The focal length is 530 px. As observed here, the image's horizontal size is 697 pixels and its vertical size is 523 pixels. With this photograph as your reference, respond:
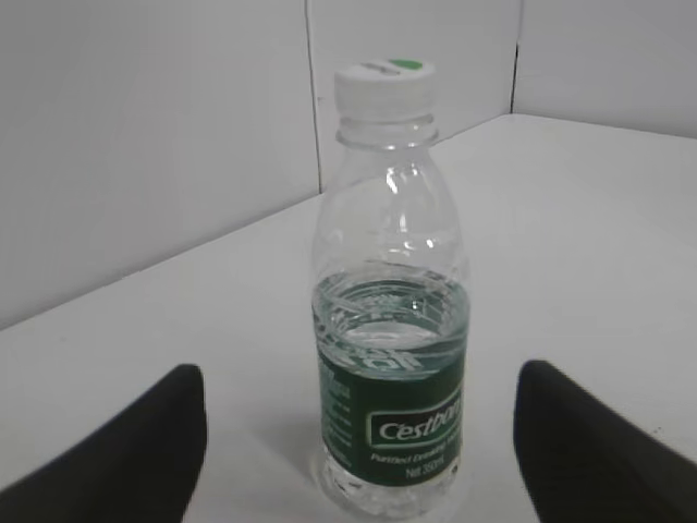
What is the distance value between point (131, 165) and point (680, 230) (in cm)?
43.0

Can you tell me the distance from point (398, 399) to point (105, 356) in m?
0.199

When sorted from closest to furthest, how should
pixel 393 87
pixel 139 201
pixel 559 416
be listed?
pixel 559 416
pixel 393 87
pixel 139 201

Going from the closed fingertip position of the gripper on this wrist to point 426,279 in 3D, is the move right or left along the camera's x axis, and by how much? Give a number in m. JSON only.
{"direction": "right", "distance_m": 0.025}

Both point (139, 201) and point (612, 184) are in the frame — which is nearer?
point (139, 201)

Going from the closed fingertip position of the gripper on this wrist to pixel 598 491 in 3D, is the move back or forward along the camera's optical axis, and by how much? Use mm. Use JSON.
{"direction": "back", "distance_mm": 36}

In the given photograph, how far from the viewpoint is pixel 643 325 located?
1.077 feet

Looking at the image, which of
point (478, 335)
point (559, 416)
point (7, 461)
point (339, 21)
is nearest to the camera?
point (559, 416)

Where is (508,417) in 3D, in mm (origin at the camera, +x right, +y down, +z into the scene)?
(78, 85, 264)

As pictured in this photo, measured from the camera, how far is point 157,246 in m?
0.421

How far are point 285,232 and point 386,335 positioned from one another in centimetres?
28.3

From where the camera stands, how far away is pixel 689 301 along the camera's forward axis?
1.141ft

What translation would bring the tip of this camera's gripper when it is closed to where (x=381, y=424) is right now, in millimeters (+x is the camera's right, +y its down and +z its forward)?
(9, 30, 74)

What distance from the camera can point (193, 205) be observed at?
0.435 meters

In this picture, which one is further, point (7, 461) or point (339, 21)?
point (339, 21)

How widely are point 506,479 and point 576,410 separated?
0.516 feet

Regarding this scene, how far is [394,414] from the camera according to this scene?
0.627 feet

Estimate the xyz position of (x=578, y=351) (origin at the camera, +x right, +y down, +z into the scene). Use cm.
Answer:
(13.2, 6.2, 31.0)

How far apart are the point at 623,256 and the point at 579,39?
1.375ft

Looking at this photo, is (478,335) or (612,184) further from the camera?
(612,184)

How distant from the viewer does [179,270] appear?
40.7 centimetres

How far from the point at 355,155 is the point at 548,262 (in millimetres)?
273

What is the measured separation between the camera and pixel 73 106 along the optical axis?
348 millimetres

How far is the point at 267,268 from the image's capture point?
1.320 ft

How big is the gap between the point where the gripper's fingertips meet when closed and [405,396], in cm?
7.2

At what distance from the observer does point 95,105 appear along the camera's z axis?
35.8 centimetres

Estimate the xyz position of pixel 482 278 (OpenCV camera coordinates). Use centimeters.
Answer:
(9.7, 2.5, 38.7)
